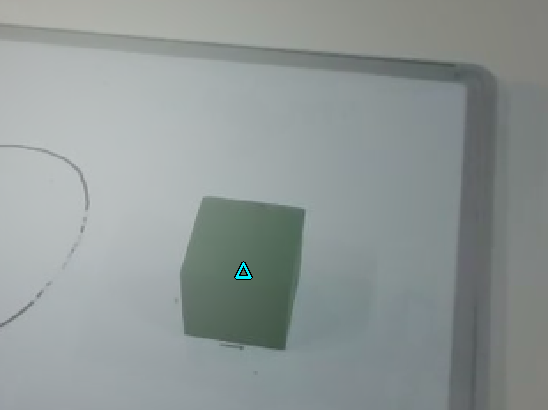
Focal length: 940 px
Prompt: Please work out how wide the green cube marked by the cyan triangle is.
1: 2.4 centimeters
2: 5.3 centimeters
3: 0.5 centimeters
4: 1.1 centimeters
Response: 2

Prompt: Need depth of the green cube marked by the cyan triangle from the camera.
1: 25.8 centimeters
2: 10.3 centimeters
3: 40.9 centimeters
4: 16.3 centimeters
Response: 3

